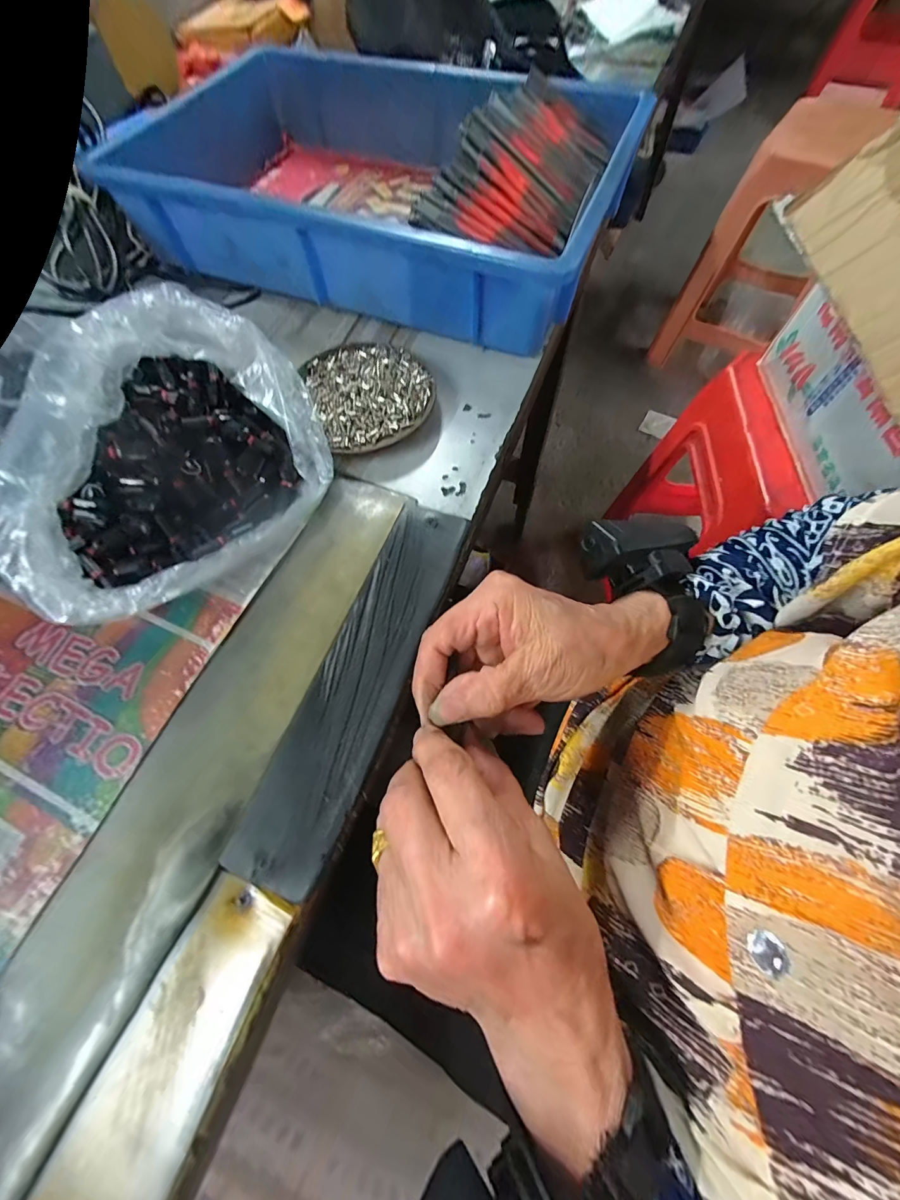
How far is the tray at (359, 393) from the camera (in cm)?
31.6
